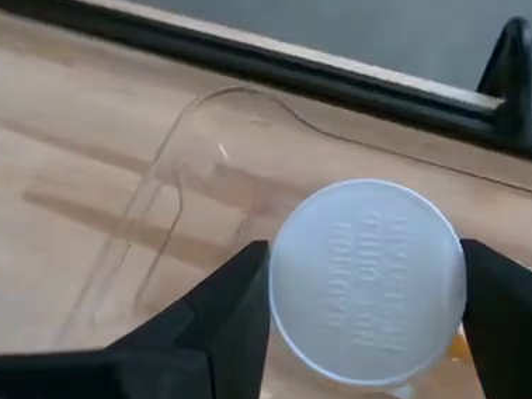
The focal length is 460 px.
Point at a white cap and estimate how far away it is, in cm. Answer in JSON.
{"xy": [368, 280], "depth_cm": 9.9}
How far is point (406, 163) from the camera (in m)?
0.310
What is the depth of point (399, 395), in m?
0.250
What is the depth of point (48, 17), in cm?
37.1
